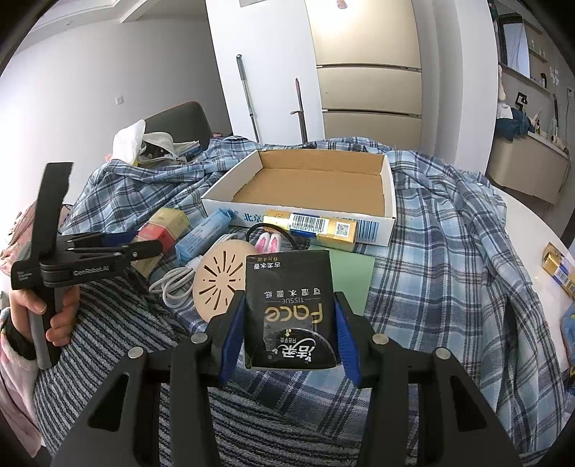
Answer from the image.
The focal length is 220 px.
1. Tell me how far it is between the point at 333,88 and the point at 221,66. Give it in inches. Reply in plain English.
Measured in 3D, the distance from the point at 333,88 to the point at 221,66 is 44.9 inches.
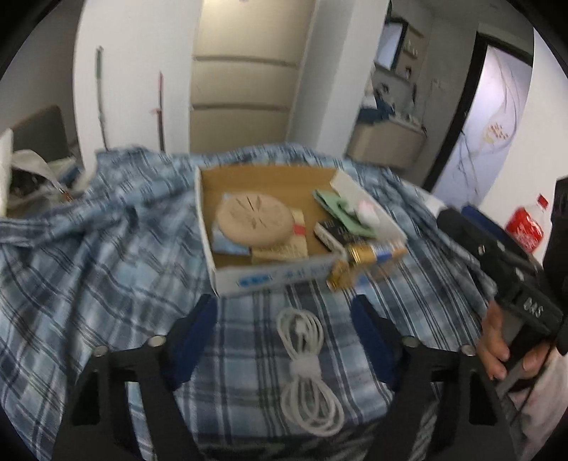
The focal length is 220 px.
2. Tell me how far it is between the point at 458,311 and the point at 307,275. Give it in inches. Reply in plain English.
Measured in 3D, the distance from the point at 458,311 to the point at 307,275 is 9.1 inches.
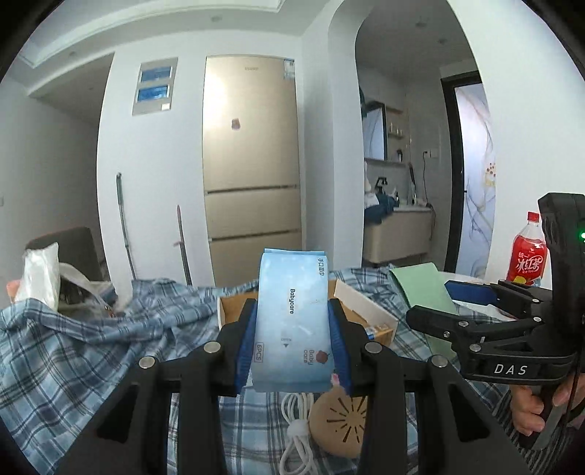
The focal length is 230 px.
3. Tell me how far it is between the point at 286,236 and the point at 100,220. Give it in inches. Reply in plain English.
Measured in 3D, the distance from the point at 286,236 to the point at 100,220 is 57.3 inches.
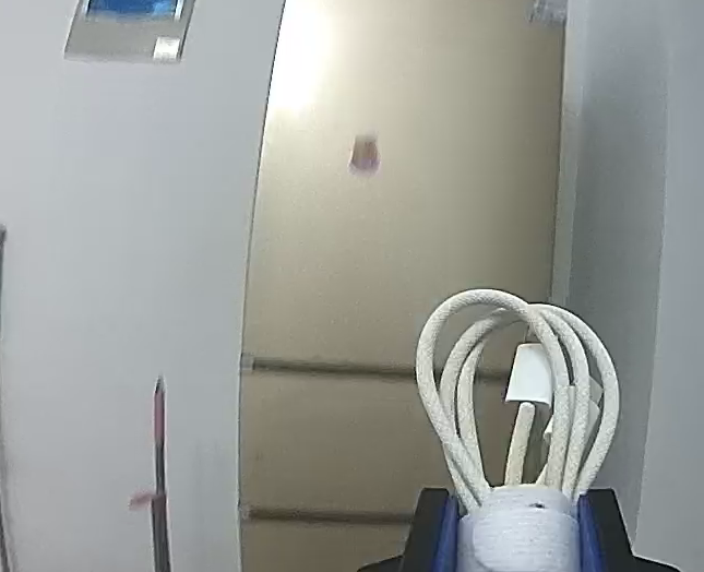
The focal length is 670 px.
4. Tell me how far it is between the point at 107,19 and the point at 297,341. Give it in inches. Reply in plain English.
Measured in 3D, the distance from the point at 107,19 to the point at 297,341 is 42.9 inches.
